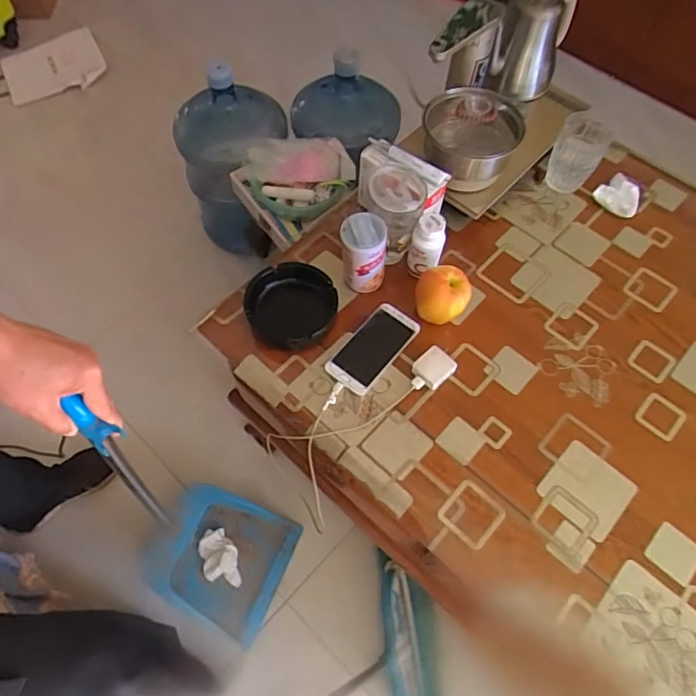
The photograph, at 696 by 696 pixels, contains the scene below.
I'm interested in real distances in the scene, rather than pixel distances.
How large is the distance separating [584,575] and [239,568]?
0.679m

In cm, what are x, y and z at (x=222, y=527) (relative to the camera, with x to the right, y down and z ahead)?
(-25.6, 36.6, 108.5)

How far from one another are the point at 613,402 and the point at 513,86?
1.872 feet

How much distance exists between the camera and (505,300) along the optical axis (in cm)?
83.2

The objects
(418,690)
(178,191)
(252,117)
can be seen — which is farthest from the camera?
(178,191)

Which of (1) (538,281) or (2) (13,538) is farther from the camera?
(2) (13,538)

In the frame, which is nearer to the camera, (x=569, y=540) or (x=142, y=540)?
(x=569, y=540)

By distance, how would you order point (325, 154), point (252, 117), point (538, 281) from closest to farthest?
1. point (538, 281)
2. point (325, 154)
3. point (252, 117)

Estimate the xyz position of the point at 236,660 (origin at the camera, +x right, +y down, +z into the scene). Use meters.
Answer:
(-0.211, 0.594, 1.011)

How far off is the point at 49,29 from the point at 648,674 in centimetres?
234.0

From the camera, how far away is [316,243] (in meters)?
0.883

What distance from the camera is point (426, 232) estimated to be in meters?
0.758

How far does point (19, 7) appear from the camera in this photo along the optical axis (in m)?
1.818

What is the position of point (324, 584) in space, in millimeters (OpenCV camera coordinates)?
(-47, 476, 1071)

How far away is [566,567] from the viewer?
0.657 m

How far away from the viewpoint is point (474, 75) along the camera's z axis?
0.829 metres

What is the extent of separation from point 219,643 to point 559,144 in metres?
1.085

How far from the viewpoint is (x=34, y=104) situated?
1729mm

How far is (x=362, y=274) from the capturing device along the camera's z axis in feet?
2.571

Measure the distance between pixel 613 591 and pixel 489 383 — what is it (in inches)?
11.67

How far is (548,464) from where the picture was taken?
0.714 meters

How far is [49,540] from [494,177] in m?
1.111

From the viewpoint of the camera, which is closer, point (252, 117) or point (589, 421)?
point (589, 421)
